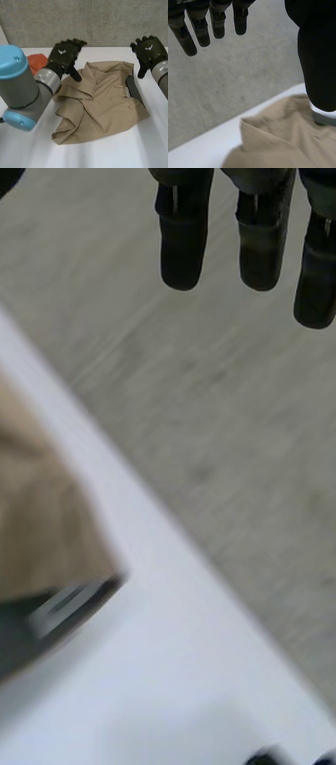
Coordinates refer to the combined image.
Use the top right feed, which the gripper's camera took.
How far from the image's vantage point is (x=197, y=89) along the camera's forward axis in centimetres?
59.6

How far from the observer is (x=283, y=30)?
34.83 inches

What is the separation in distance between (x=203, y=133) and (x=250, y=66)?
0.406m

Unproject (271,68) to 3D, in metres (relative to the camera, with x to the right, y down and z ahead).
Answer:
(0.116, -0.092, 0.822)

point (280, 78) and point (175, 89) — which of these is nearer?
point (175, 89)

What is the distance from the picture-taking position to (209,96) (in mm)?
624

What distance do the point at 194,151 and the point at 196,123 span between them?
0.145 meters

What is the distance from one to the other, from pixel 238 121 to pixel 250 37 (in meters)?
0.447

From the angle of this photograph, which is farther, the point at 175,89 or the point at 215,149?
the point at 175,89

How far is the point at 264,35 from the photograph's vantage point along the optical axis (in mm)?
803

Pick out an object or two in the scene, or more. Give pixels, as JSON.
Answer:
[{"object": "tan garment", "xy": [297, 140]}]

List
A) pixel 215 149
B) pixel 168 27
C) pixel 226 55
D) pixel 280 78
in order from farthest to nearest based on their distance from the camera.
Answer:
pixel 280 78 → pixel 226 55 → pixel 168 27 → pixel 215 149

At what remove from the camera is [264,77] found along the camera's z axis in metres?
0.790

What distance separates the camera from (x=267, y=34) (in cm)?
81.5

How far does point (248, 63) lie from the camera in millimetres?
740

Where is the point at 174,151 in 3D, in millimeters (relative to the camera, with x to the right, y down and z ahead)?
(-301, 263, 514)

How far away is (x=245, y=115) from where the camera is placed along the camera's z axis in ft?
2.157

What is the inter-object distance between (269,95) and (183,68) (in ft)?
1.581
